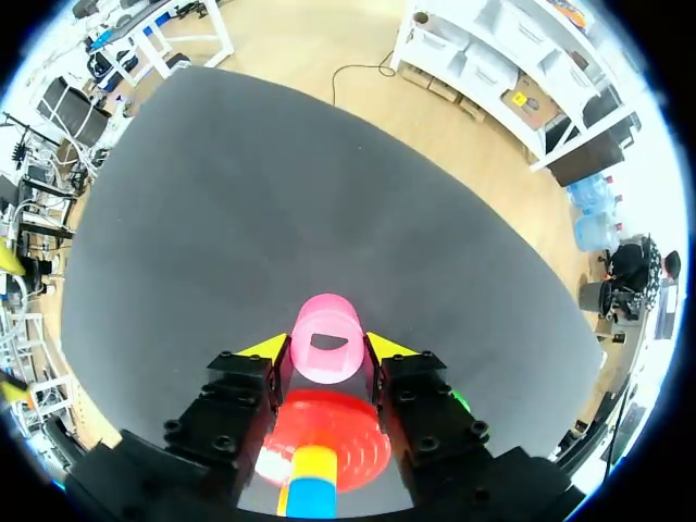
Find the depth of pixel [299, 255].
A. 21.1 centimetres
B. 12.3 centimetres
A
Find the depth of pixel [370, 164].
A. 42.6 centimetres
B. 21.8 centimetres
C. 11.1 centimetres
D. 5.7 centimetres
B
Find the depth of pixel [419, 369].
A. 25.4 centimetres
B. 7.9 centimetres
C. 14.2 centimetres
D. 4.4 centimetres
B
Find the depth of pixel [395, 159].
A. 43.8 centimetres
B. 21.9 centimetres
B
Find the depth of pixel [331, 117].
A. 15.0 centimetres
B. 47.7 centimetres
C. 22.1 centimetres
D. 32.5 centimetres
C
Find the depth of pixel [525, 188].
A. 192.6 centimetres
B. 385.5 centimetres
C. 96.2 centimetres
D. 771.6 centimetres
C
